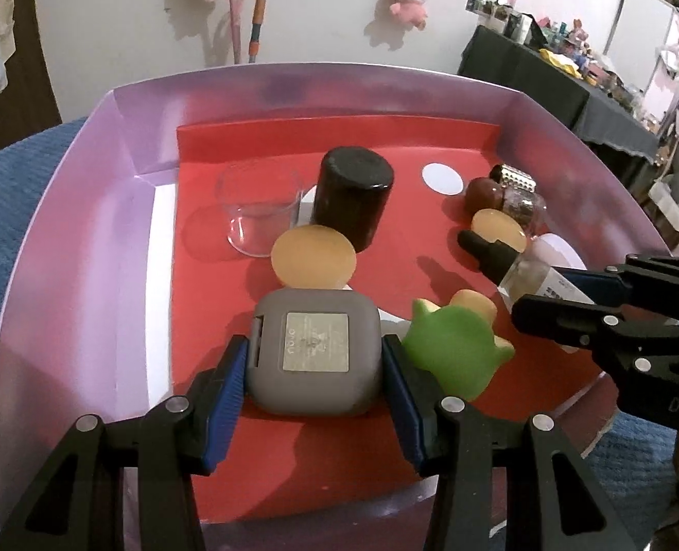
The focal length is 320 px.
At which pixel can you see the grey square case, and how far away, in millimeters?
[313, 358], 106 millimeters

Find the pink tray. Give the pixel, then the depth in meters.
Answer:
[74, 253], 0.095 meters

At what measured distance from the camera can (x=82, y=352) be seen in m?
0.091

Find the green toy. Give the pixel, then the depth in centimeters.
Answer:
(452,351), 10.7 centimeters

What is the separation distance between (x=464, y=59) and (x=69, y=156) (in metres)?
1.637

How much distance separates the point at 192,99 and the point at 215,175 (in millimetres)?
51

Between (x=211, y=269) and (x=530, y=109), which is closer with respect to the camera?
(x=211, y=269)

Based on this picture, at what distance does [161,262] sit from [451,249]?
16.1 cm

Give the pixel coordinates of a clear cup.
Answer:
(259, 209)

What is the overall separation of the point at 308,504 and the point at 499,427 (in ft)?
0.234

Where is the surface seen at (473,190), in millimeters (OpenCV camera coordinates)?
(87, -54, 187)

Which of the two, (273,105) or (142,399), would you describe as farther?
(273,105)

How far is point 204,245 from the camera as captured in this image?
154mm

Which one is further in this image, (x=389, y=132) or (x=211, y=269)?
(x=389, y=132)

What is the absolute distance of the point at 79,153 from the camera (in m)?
0.096

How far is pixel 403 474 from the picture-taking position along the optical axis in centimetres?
10.5

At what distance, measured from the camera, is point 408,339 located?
4.69 inches

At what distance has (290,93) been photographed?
17.1 cm

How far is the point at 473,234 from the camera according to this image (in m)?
0.157

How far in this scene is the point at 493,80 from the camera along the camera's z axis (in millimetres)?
1078

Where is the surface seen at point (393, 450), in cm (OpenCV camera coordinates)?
(2.2, 6.9, 11.1)
